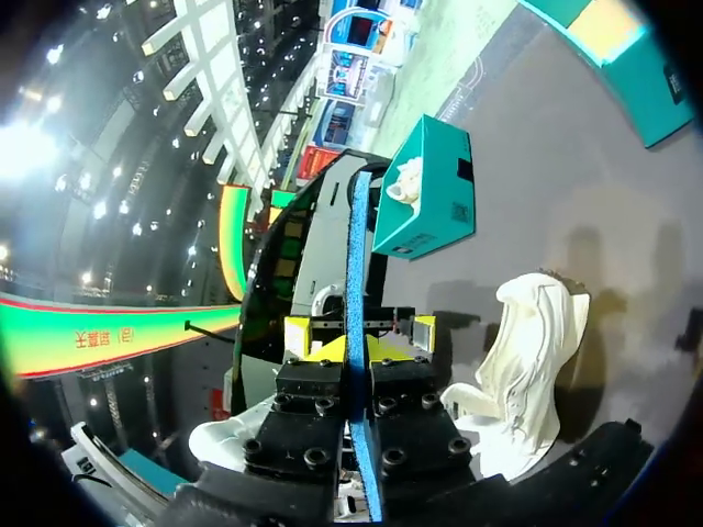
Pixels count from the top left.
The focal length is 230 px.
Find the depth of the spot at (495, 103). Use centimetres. About 39.1 cm.
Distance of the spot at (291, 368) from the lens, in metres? Roughly 0.086 m from the viewpoint.
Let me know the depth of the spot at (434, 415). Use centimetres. Approximately 6.4 cm.
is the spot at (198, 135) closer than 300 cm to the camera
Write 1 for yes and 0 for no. 0
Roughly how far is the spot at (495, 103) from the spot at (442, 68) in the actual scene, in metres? Roughly 3.342 m.
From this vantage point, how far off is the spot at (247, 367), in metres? Around 2.313 m.
